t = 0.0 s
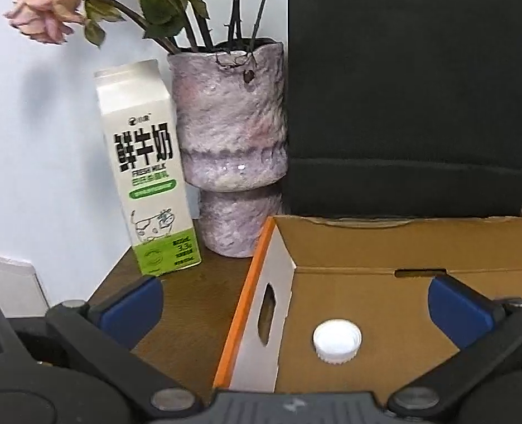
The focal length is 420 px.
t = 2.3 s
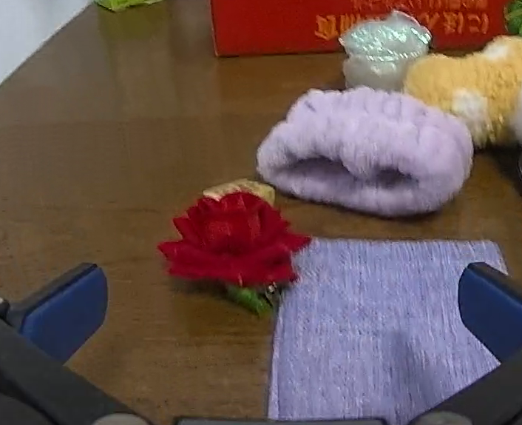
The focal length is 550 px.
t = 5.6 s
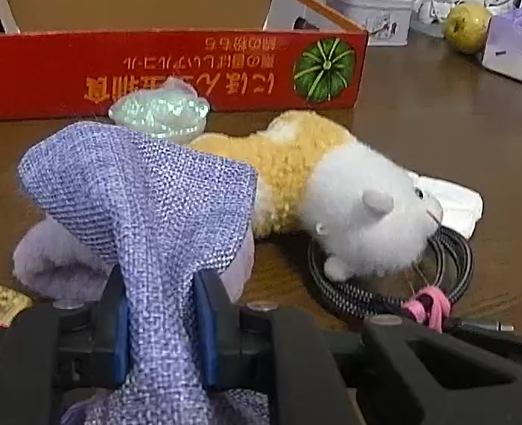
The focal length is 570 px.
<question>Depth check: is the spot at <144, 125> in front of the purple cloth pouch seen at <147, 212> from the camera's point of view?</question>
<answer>No.</answer>
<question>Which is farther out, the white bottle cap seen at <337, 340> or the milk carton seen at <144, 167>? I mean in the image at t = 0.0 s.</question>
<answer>milk carton</answer>
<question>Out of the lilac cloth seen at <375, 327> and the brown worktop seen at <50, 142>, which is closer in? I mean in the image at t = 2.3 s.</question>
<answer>lilac cloth</answer>
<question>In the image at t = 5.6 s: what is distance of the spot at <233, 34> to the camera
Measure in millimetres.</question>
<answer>428</answer>
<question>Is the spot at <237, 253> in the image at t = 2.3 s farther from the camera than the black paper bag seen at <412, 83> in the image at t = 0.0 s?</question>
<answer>No.</answer>
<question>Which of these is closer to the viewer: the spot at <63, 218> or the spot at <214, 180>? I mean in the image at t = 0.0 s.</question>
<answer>spot at <214, 180></answer>
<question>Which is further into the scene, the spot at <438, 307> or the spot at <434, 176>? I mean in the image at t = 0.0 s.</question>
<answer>spot at <434, 176></answer>
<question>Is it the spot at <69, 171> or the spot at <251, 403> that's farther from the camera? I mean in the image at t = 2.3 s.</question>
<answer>spot at <69, 171></answer>
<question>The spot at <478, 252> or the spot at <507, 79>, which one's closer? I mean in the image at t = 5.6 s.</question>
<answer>spot at <478, 252></answer>
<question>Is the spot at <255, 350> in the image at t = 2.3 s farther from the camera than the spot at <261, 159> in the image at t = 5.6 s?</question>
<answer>No.</answer>
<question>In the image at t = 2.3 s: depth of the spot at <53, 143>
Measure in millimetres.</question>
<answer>361</answer>
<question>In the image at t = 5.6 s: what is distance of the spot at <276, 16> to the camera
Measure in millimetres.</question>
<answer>638</answer>
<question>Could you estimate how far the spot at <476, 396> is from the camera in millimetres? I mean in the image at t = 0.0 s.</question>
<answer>57</answer>
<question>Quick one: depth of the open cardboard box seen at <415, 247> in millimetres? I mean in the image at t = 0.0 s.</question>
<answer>423</answer>
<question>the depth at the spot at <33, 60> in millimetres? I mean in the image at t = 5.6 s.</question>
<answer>387</answer>
